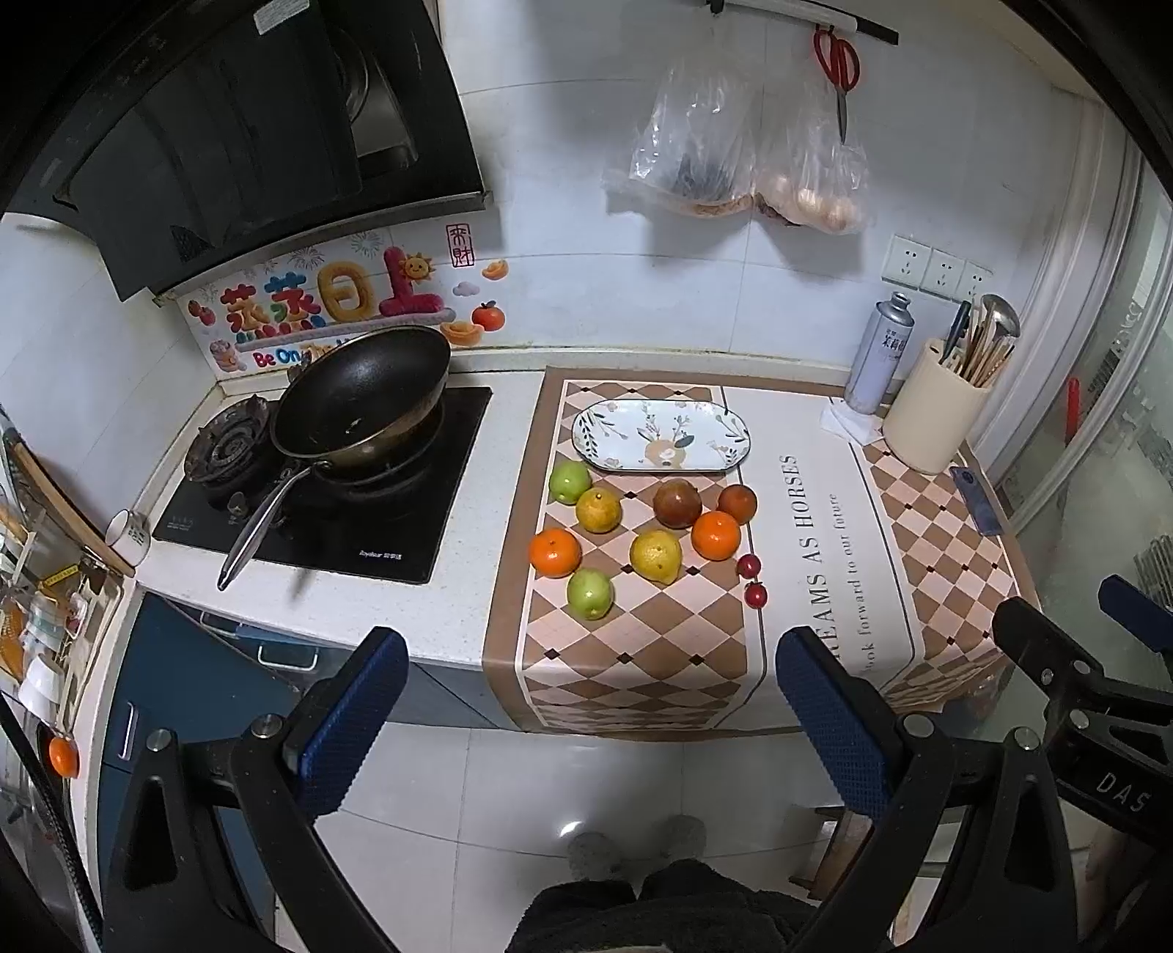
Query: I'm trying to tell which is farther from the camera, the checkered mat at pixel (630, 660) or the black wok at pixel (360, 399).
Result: The black wok.
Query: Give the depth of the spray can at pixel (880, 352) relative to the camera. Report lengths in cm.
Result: 64.9 centimeters.
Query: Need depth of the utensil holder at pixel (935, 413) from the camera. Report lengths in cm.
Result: 57.2 centimeters.
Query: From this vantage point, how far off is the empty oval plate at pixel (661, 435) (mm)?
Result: 710 millimeters.
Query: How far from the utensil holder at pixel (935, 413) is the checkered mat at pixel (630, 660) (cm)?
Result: 62.4 centimeters.
